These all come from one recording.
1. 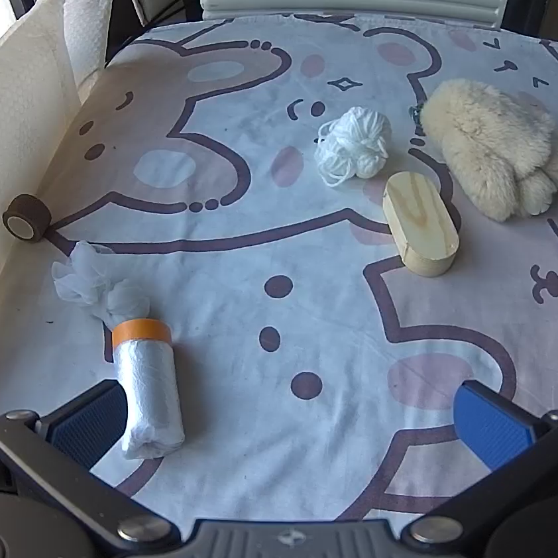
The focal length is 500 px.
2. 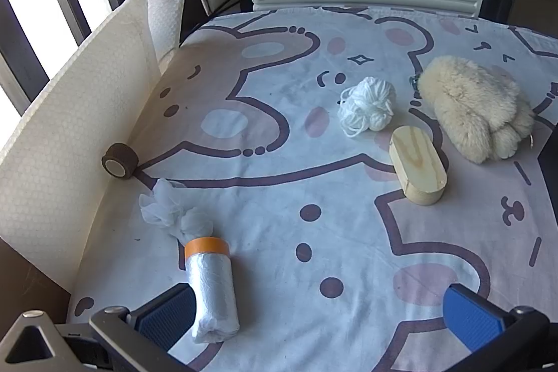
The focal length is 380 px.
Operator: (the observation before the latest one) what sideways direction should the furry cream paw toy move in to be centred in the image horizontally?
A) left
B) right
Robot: A
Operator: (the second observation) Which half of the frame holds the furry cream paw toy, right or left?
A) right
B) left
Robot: A
